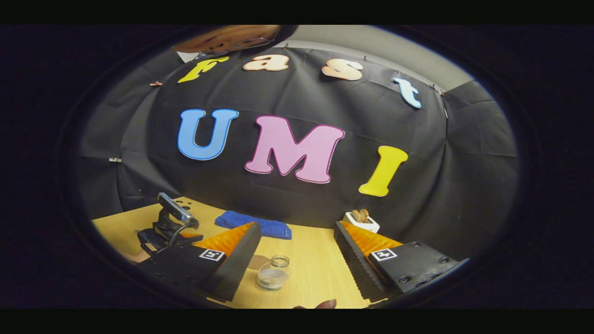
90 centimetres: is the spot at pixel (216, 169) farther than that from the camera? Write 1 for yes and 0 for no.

0

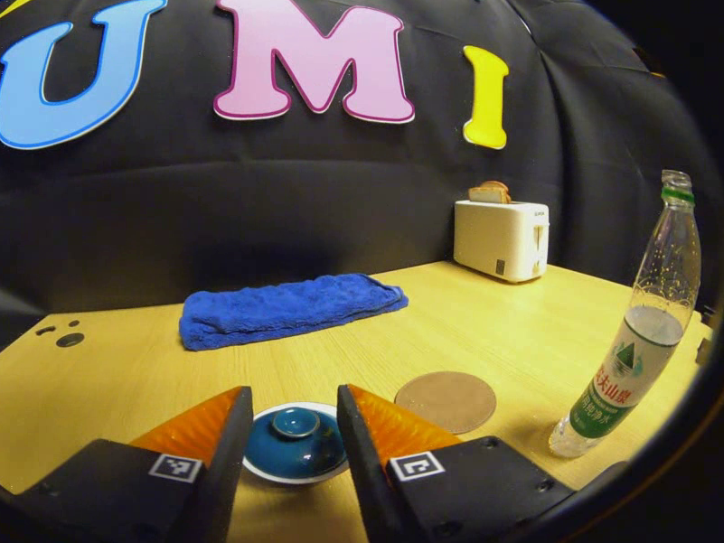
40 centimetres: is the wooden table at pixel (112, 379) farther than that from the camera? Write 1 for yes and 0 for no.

0

